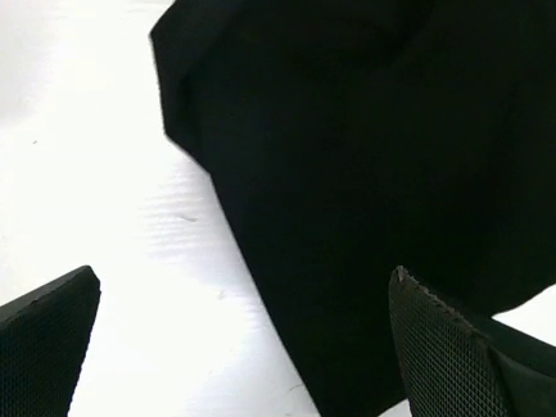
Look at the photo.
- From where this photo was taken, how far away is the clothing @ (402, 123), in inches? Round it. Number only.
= 11
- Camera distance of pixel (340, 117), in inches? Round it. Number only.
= 11
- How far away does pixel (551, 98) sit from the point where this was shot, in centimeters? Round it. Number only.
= 28
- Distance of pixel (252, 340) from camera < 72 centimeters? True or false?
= True.
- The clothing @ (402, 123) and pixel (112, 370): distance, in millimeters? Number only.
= 228
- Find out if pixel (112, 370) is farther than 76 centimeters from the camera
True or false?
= False.
